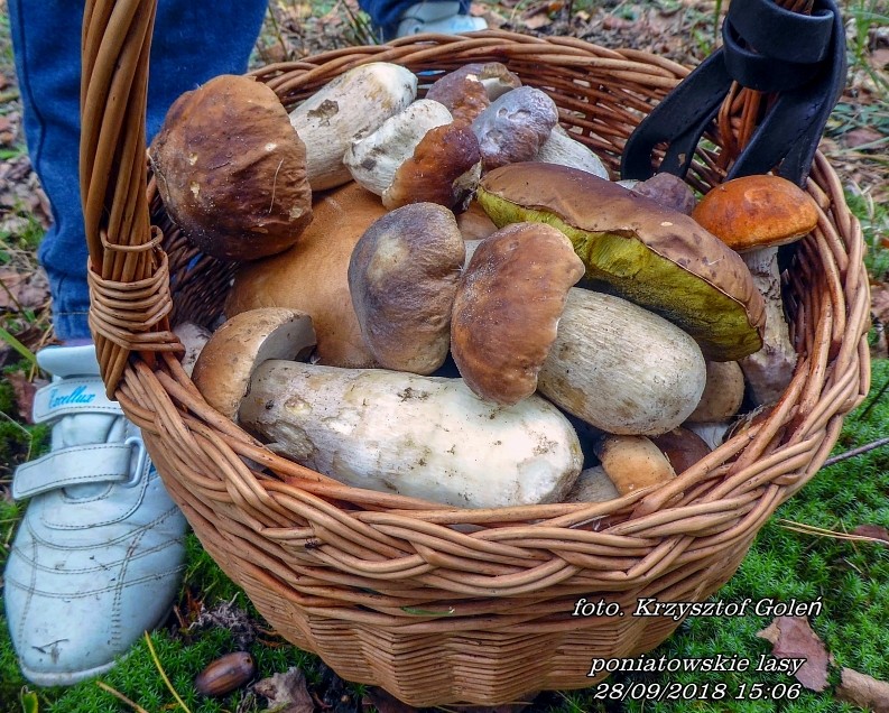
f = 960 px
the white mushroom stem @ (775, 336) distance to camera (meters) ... 0.441
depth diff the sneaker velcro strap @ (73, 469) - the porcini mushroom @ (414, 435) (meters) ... 0.128
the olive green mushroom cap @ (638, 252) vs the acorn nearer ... olive green mushroom cap
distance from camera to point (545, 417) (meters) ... 0.395
